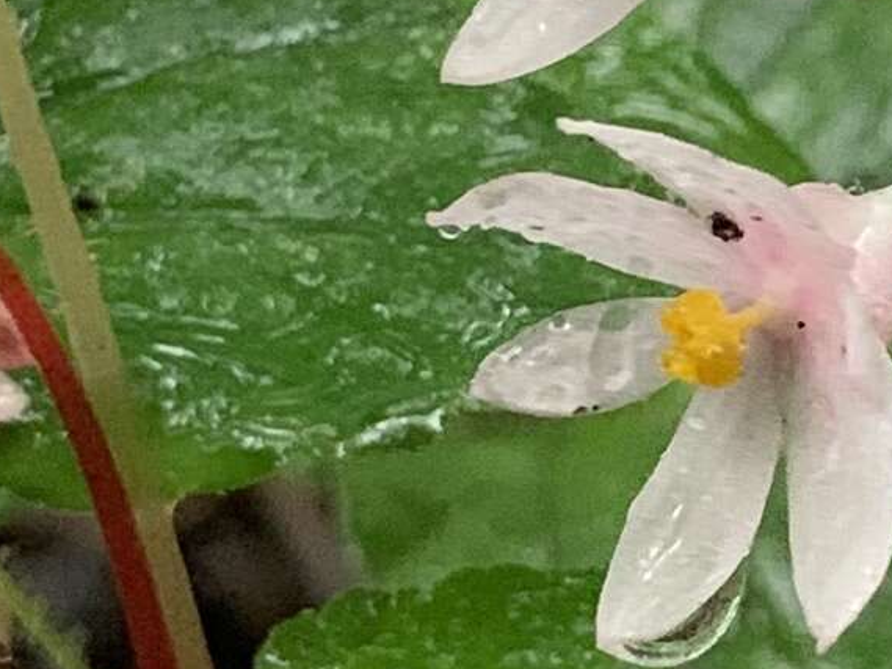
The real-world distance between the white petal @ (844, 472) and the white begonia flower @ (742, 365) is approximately 7 millimeters.
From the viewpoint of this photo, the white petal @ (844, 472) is 154 millimeters away.
